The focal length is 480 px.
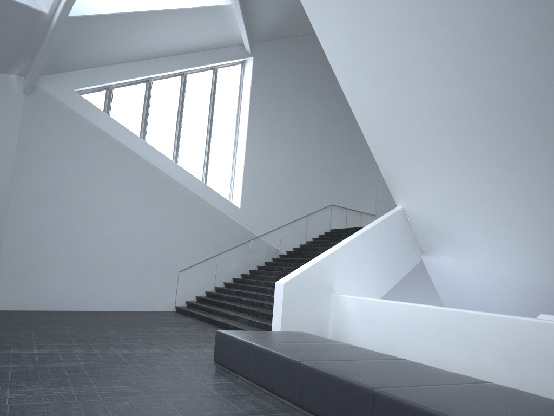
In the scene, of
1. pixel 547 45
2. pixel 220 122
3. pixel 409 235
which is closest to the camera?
pixel 547 45

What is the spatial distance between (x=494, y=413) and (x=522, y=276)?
985 centimetres

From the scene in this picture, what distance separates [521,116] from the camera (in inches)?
327

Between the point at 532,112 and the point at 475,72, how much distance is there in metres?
1.15

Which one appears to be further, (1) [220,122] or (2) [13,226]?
(1) [220,122]

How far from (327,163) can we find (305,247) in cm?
448

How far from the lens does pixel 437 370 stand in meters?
4.97

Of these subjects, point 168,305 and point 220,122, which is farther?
point 220,122

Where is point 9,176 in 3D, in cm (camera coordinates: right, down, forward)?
(-679, -80, 1218)

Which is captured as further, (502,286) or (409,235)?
(409,235)

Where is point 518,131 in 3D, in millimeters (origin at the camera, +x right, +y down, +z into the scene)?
(4337, -1375, 8614)

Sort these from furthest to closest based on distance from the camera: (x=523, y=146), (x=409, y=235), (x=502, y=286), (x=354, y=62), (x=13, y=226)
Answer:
1. (x=409, y=235)
2. (x=502, y=286)
3. (x=13, y=226)
4. (x=354, y=62)
5. (x=523, y=146)

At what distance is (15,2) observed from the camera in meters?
10.0

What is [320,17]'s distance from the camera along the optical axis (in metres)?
10.6

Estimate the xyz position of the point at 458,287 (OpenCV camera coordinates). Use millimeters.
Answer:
(5884, 2587, 15552)

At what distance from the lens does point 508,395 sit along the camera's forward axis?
160 inches

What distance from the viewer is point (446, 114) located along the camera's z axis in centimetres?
976

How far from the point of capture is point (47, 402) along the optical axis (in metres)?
4.74

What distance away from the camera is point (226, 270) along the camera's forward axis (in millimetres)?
17001

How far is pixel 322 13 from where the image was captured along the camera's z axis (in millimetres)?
10407

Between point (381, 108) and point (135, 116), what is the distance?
814 cm

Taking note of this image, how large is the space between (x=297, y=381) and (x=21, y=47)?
34.9 ft

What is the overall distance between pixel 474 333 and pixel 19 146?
11.5 m
